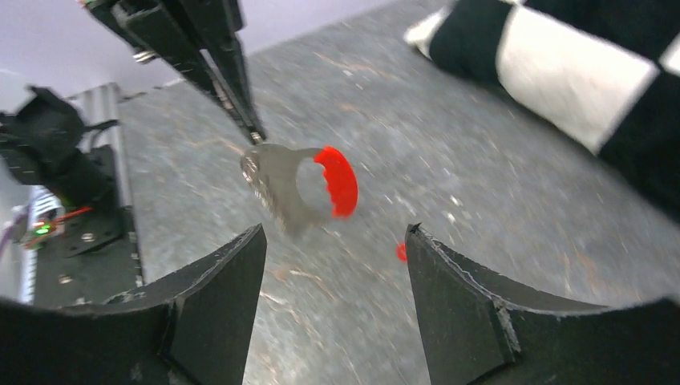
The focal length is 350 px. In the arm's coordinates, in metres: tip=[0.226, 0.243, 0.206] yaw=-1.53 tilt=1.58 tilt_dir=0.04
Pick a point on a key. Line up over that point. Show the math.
Key: at (273, 189)
Spot straight below the gripper: (362, 358)
Error right in the picture ~ -0.050 m
Error up in the picture ~ 0.074 m
Picture right, in the arm's axes = (cos(yaw), sin(yaw)) = (cos(-1.53), sin(-1.53)) = (0.041, -0.999)
Picture up, in the arm's axes = (-sin(yaw), cos(yaw)) = (0.999, 0.041)
Move = error right * picture right + error up * picture up = -0.050 * (0.041, -0.999) + 0.074 * (0.999, 0.041) = (0.072, 0.053) m
Target = tip + move = (0.226, 0.243) + (0.072, 0.053) = (0.298, 0.296) m
Distance to move = sqrt(0.072**2 + 0.053**2) = 0.089 m
Lined up already (within 0.02 m)? 0.089 >= 0.02, so no
